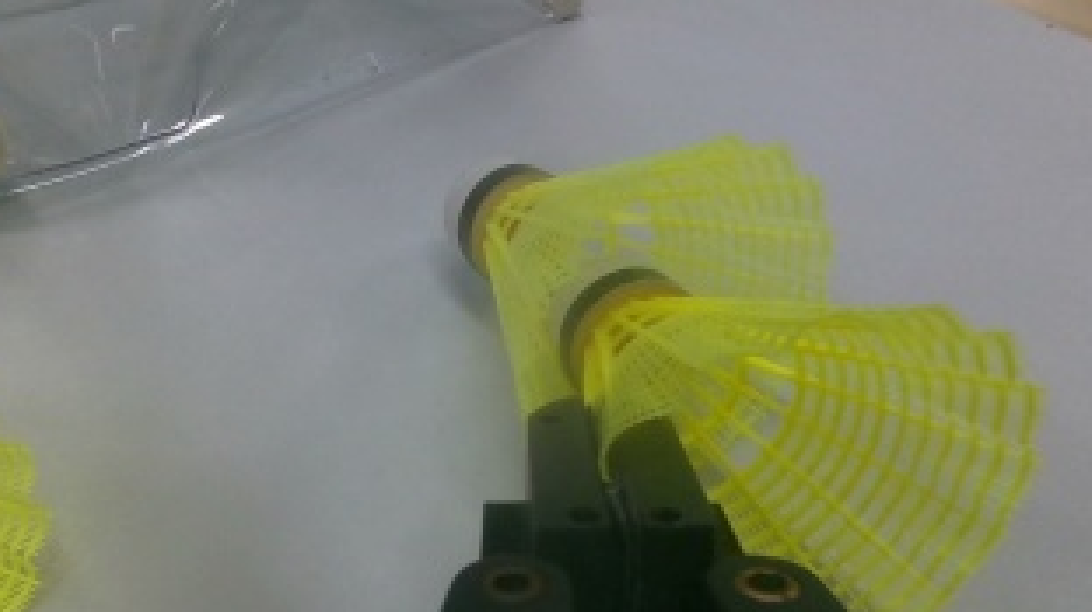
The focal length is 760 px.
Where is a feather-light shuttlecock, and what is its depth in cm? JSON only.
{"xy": [852, 414], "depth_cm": 12.6}
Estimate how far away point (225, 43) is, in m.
0.25
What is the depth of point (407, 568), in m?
0.14
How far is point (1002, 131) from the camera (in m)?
0.21
